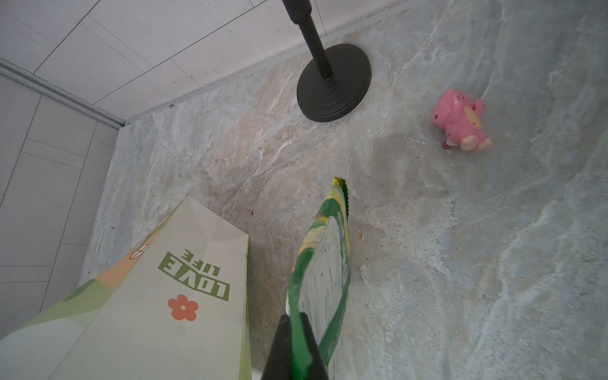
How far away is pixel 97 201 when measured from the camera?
0.688m

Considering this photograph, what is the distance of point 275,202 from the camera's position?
0.335 m

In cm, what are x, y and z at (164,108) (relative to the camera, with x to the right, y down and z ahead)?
(-35.0, -24.5, 57.9)

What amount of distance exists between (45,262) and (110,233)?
0.710ft

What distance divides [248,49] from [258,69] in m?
0.039

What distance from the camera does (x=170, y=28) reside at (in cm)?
39.5

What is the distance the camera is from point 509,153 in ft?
0.698

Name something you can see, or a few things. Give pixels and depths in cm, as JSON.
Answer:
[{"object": "orange flower", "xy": [182, 307], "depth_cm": 18.5}]

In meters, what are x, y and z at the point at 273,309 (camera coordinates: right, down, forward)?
(-0.028, 0.138, 0.298)

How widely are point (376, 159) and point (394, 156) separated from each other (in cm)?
2.1

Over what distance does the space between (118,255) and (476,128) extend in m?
0.712

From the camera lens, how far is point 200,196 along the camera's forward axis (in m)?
0.425

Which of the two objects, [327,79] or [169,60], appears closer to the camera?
[327,79]

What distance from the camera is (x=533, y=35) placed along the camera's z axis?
22.5 cm

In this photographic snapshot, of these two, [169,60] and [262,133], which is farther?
[169,60]

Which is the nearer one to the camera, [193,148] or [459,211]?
[459,211]

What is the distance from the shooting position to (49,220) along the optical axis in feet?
1.966

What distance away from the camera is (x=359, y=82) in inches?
11.64
